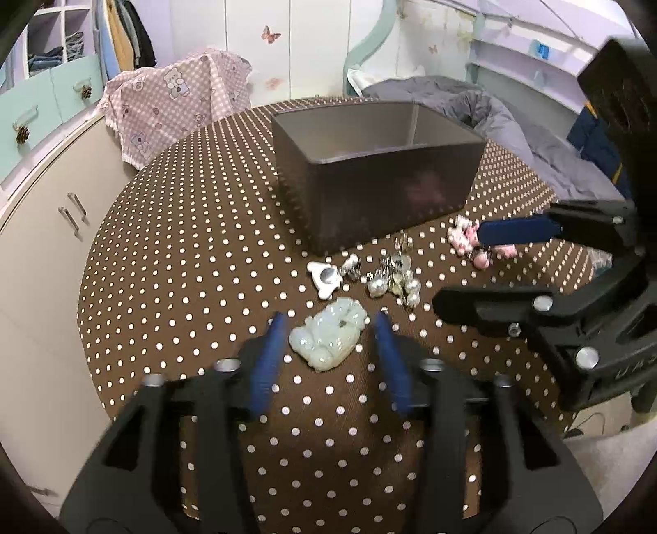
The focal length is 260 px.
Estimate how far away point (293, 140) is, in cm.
12.9
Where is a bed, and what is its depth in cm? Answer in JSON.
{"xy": [472, 103], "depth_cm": 86.9}
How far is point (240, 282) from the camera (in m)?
0.15
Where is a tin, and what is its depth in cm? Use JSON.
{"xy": [370, 193], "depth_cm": 13.8}
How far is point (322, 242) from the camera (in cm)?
15.2
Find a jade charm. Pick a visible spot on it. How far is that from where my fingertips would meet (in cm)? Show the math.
Where the fingertips would meet: pixel (329, 321), depth ~ 13.1 cm
Jade charm: pixel (327, 337), depth ~ 11.9 cm
Ahead = object depth - fingertip depth = 11.9 - 13.1 = -1.2 cm
Right of the fingertips ~ -0.1 cm
Down from the fingertips ~ 0.6 cm
Straight-line distance = sqrt(ahead**2 + right**2 + down**2) = sqrt((-1.2)**2 + (-0.1)**2 + 0.6**2) = 1.3 cm
